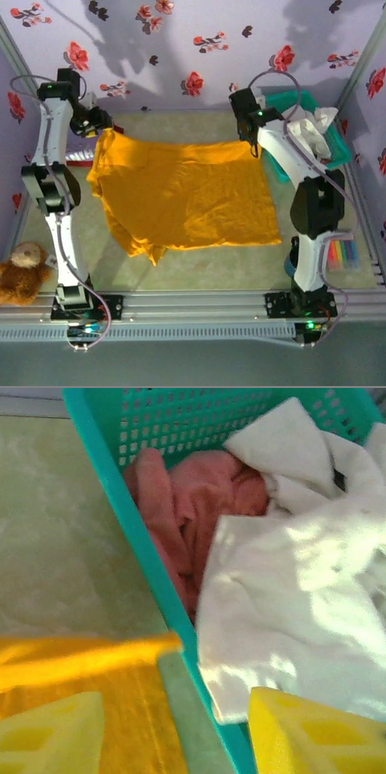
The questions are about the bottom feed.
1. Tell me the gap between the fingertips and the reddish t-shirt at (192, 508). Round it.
The gap is 17 centimetres.
